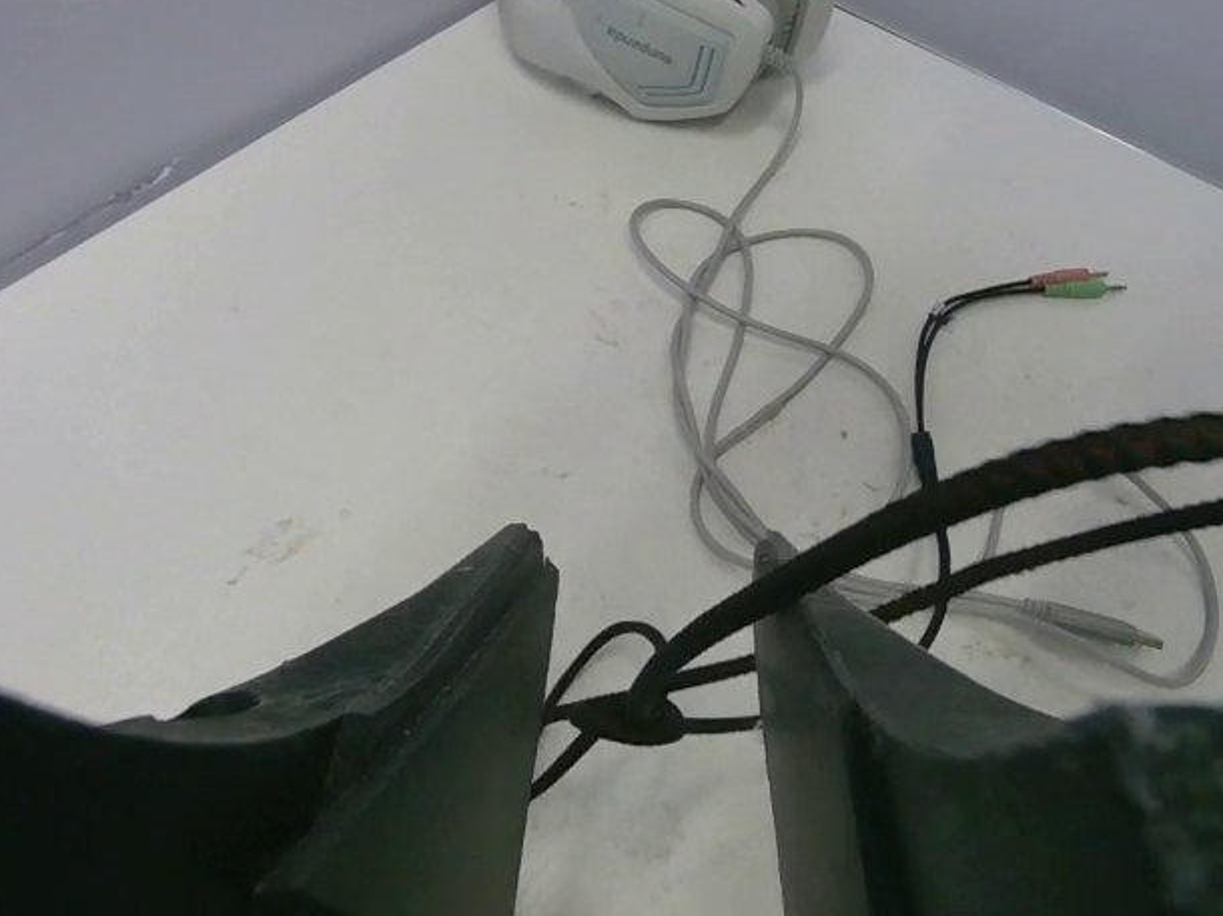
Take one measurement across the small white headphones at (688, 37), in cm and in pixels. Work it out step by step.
Real size ≈ 18.7 cm
Endpoints: (506, 37), (821, 37)
Size in the image = 821 − 506 = 315 px
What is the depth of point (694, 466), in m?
0.391
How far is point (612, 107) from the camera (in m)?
0.525
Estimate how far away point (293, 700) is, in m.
0.074
